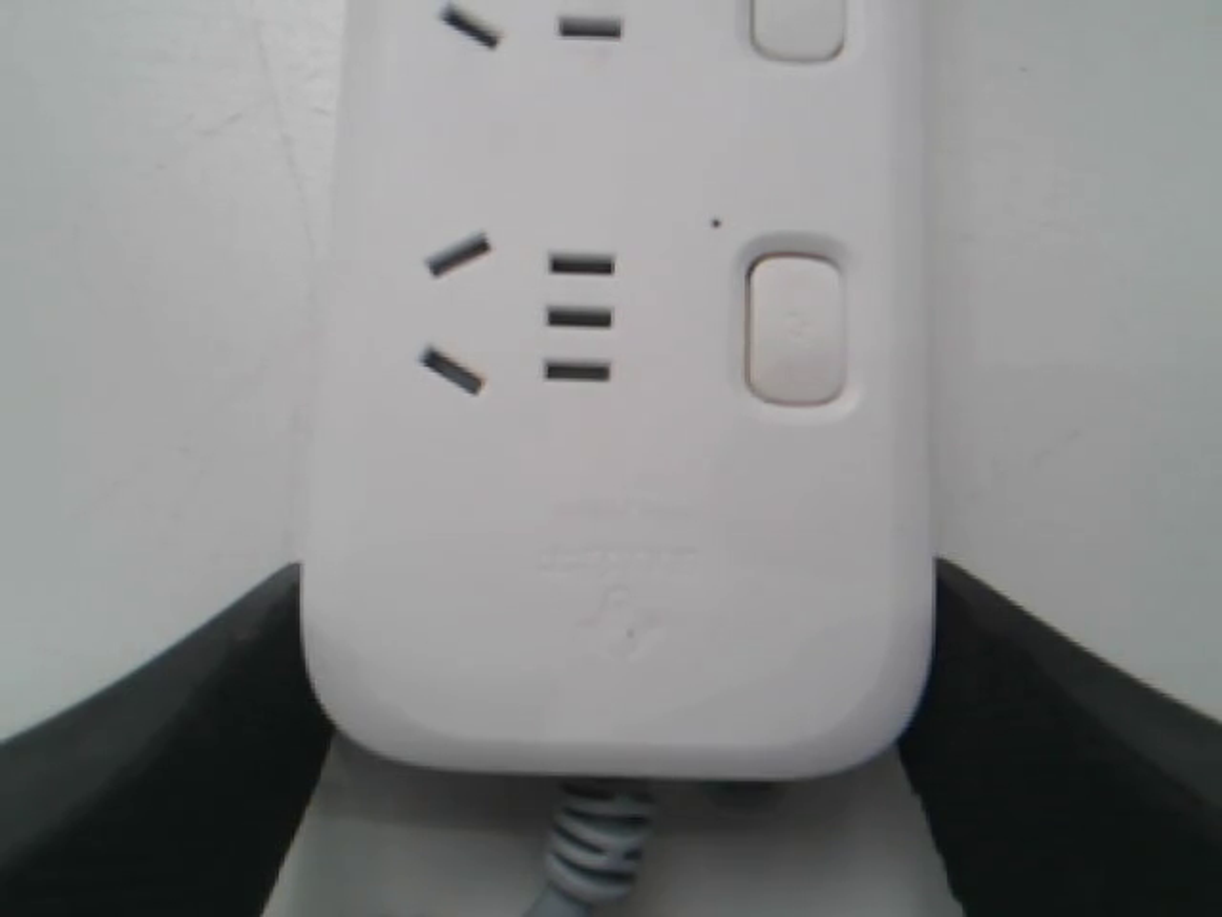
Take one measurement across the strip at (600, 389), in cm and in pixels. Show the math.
Physical size: about 6.7 cm
Opposite edges: (329, 389), (925, 389)
Size in the image = 925 - 329 = 596 px
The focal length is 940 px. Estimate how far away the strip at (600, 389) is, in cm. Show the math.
Distance = focal length * physical size / size in the image = 940 * 6.7 / 596 = 10.6 cm
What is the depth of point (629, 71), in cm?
11.2
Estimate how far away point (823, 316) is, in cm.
10.8
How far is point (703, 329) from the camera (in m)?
0.106
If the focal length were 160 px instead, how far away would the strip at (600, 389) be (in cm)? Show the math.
Distance = focal length * physical size / size in the image = 160 * 6.7 / 596 = 1.8 cm
